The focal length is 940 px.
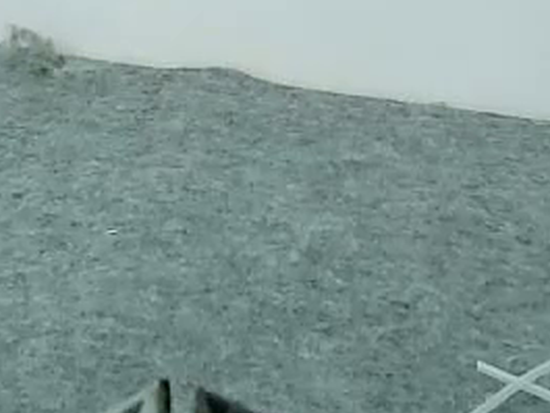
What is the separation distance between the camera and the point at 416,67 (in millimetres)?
471

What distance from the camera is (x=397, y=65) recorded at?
0.473 meters

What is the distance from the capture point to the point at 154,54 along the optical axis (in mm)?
501

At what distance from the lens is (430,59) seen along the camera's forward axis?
468 mm

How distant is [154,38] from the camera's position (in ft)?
1.626

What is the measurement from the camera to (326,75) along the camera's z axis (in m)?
0.485

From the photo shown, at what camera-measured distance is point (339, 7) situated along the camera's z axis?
0.461m

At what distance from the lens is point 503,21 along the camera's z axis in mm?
449
